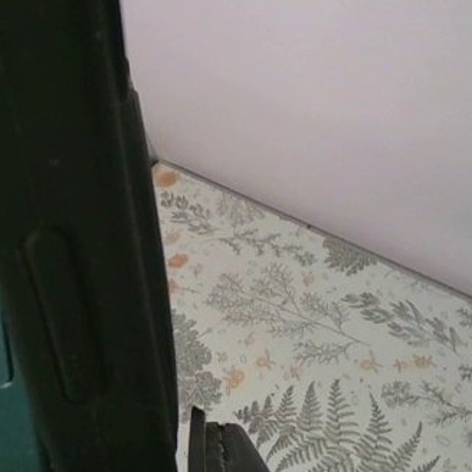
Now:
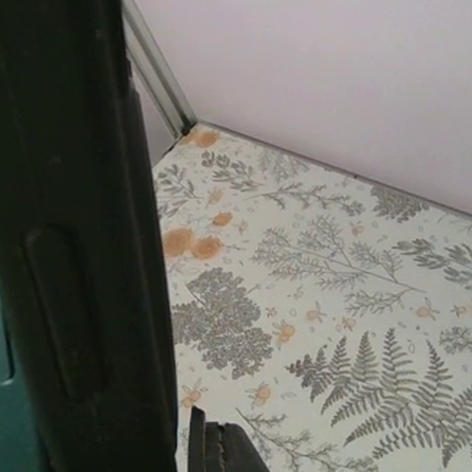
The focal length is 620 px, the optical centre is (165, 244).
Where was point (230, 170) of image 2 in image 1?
[189, 212]
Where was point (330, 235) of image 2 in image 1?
[282, 283]
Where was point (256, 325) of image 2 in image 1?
[207, 370]
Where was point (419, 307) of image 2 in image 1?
[363, 359]
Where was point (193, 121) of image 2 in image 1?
[154, 160]
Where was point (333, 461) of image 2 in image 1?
out of view
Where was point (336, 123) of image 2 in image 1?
[292, 175]
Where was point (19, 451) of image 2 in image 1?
on the gripper
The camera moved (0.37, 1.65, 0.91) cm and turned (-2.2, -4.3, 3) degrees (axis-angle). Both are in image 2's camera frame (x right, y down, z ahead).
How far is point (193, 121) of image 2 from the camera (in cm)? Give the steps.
In image 1: (154, 160)
Lens distortion: small
Corrected for the turn = (154, 160) rotated by (2.2, 4.3, -3) degrees = (196, 135)
Disparity in y = 135 − 121 = 14 px
Pixels from centre = 135 − 244 = -109 px
Depth = (focal length × move down − pixels from centre × move ahead) / disparity = (620 × 1.65 − (-109) × 0.91) / 14 = (1023 − (-99.19)) / 14 = 1122.19 / 14 = 80.2 cm
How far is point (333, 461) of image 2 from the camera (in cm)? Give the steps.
In image 1: out of view, so can't triangulate
Estimated depth ≈ 44.0 cm
